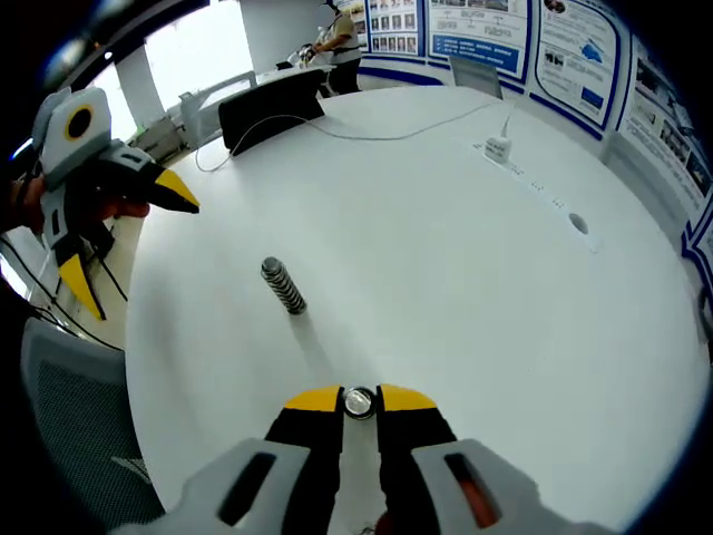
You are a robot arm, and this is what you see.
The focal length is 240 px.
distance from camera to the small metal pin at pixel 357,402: 8.9 centimetres
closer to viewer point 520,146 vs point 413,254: Point 413,254
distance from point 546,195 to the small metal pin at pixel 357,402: 36.1 centimetres
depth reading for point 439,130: 35.9 centimetres
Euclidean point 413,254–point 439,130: 31.2 centimetres
